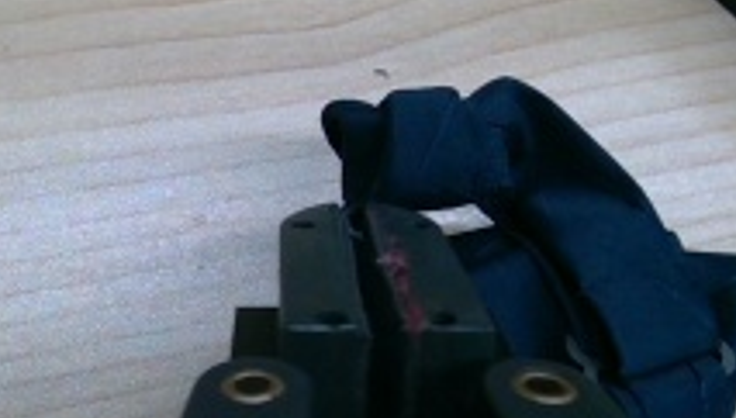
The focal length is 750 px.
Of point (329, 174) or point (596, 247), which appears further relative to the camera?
point (329, 174)

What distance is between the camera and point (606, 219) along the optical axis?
0.326 feet

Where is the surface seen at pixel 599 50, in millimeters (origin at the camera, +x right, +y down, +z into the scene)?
(46, -32, 159)

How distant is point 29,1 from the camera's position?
13.7 centimetres

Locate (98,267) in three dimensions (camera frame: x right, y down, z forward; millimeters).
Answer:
(-44, 10, 118)

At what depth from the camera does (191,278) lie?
120 millimetres

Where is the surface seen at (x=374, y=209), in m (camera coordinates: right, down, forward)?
(0.001, 0.000, 0.099)

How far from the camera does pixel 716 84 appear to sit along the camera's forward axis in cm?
16.2

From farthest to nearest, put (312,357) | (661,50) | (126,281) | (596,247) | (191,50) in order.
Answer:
(661,50)
(191,50)
(126,281)
(596,247)
(312,357)

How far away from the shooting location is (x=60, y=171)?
124mm

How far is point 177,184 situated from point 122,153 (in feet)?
0.04

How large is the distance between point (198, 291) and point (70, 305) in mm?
20

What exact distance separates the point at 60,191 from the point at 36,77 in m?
0.02

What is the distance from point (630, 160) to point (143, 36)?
3.75 inches

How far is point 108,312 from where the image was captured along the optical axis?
115 millimetres

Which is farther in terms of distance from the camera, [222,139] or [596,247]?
[222,139]

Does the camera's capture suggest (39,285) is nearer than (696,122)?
Yes

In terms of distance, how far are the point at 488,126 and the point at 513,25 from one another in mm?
64

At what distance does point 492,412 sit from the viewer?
0.229 ft

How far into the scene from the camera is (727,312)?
0.10 m

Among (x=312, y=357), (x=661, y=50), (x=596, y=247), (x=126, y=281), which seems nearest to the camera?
(x=312, y=357)

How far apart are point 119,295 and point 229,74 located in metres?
0.05

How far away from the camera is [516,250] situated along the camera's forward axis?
0.328 ft
